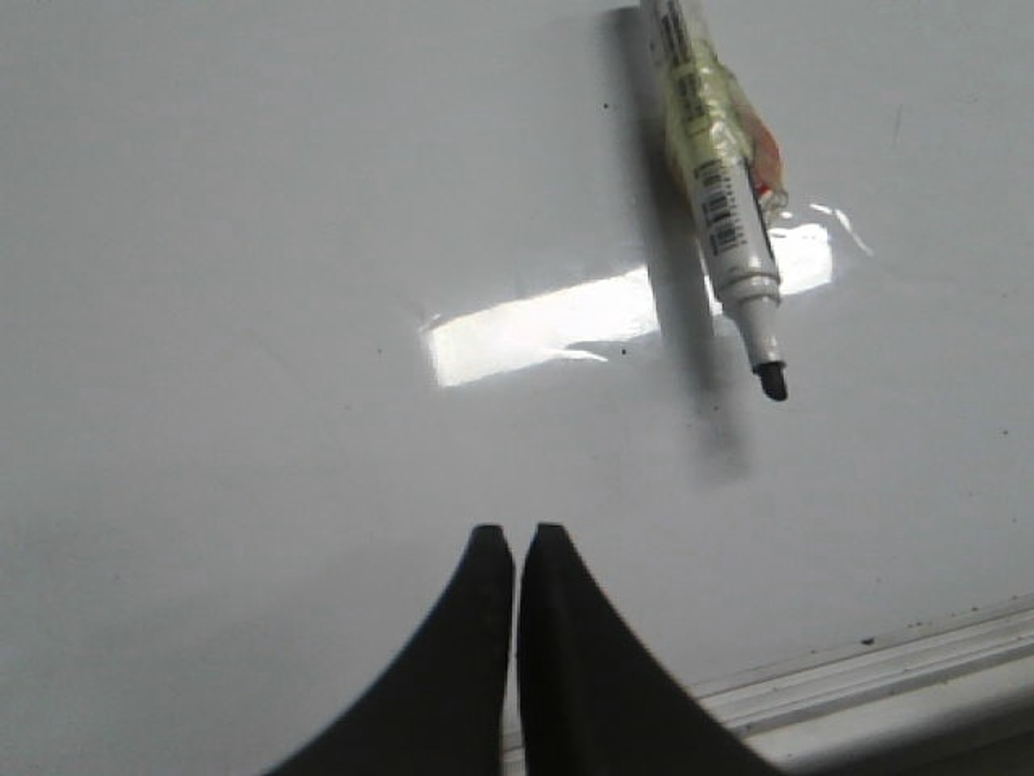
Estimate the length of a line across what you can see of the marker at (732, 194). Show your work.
Real size ≈ 1.9 cm
Endpoints: (690, 205), (762, 188)
Size in pixels = √((762 − 690)² + (205 − 188)²) = 74 px
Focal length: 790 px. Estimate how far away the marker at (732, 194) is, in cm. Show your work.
Depth = focal length × real size ÷ size in pixels = 790 × 1.9 ÷ 74 = 20.3 cm
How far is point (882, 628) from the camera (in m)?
0.17
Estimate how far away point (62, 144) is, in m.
0.19
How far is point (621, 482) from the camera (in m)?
0.18
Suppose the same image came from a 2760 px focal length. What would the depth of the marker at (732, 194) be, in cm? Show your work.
Depth = focal length × real size ÷ size in pixels = 2760 × 1.9 ÷ 74 = 70.9 cm
